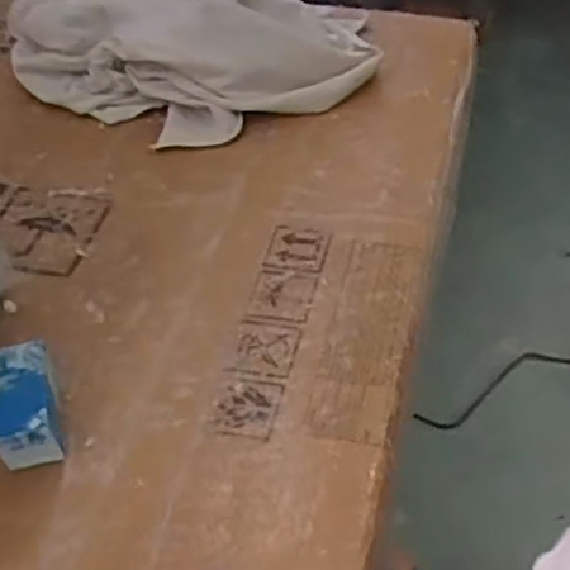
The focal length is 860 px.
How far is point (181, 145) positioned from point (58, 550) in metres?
0.268

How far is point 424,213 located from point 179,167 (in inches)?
5.98

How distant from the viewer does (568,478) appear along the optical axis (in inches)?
49.82

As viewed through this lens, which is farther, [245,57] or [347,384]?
[245,57]

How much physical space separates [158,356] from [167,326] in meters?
0.020

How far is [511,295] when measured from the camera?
4.935 feet

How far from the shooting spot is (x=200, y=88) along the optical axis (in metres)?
0.534

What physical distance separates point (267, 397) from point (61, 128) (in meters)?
0.249

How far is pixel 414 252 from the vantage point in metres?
0.468

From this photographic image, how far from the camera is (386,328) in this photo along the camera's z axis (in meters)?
0.429

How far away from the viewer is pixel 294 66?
0.544 meters

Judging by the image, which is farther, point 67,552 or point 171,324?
point 171,324

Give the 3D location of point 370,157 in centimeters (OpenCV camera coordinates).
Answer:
(5.2, -7.7, 51.6)

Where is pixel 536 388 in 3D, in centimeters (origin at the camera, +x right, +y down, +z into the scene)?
(39.9, 16.4, 133.5)

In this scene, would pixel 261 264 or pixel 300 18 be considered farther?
pixel 300 18

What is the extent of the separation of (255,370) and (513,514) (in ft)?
3.088

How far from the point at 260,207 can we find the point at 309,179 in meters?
0.037

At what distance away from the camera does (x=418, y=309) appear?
444mm

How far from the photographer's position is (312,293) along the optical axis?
0.449 metres

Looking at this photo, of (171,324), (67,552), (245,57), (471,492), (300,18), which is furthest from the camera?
(471,492)

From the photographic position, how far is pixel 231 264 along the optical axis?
18.30 inches

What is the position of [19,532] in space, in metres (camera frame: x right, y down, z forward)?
(-0.109, 0.102, 0.361)

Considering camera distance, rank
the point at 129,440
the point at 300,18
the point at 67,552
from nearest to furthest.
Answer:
the point at 67,552 < the point at 129,440 < the point at 300,18
